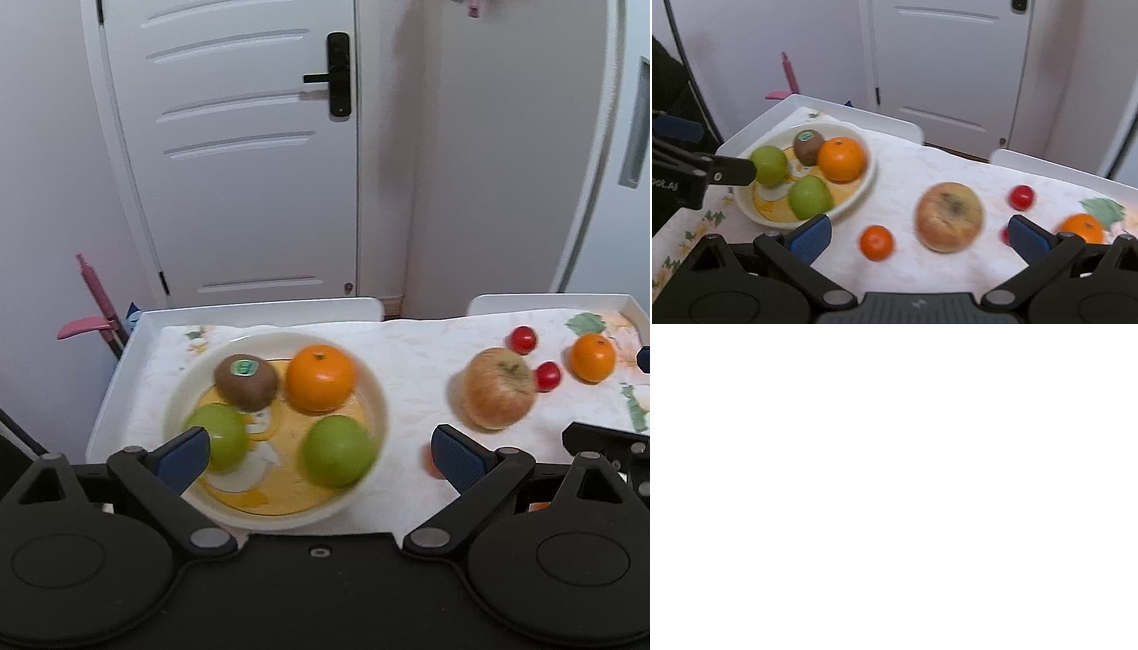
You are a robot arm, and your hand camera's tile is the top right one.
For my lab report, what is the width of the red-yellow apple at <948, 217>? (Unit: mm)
67 mm

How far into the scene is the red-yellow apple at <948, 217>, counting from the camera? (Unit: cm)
25.2 cm

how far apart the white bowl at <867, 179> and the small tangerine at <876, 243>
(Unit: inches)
3.4 in

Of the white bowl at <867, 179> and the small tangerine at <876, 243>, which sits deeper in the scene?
the white bowl

